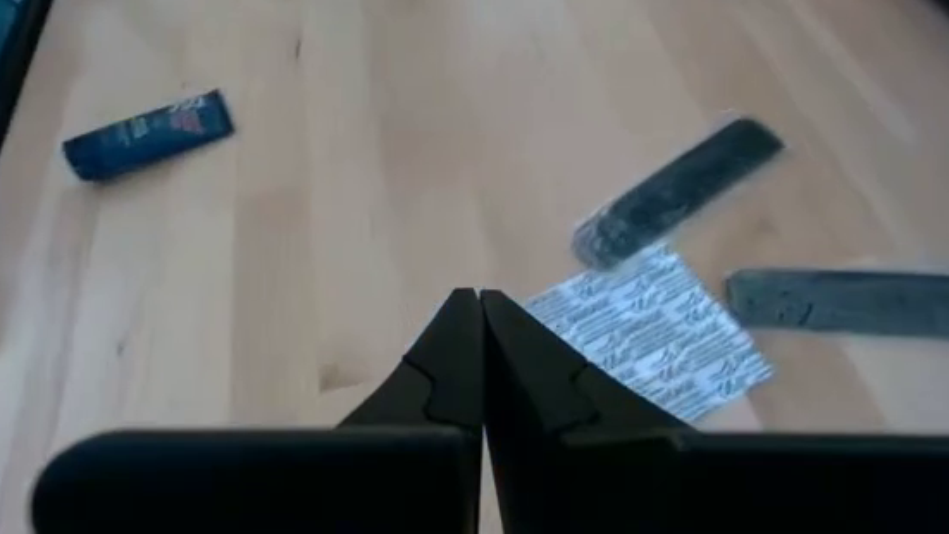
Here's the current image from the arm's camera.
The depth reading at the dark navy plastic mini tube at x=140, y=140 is 35.9 cm.
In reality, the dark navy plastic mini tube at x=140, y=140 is 3.2 cm wide.
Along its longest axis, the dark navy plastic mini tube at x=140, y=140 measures 10.1 cm.
